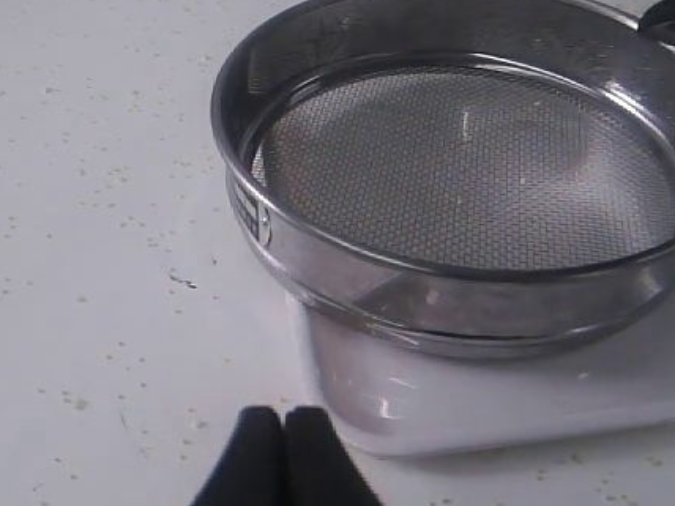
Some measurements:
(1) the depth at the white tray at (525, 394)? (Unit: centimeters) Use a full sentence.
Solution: From the viewpoint of this photo, the white tray at (525, 394) is 28.4 cm away.
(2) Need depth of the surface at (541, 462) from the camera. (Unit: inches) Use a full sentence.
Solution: From where the picture was taken, the surface at (541, 462) is about 10.5 in away.
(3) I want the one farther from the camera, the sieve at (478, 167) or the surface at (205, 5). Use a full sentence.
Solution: When the sieve at (478, 167) and the surface at (205, 5) are compared by camera distance, the farther is the surface at (205, 5).
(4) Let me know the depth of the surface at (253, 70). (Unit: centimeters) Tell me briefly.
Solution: The depth of the surface at (253, 70) is 34.6 cm.
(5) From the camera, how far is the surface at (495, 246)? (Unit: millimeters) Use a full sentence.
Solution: The surface at (495, 246) appears at a camera distance of 319 mm.
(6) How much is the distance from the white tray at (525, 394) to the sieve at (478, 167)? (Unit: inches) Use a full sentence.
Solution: Between the white tray at (525, 394) and the sieve at (478, 167), the distance is 4.5 in.
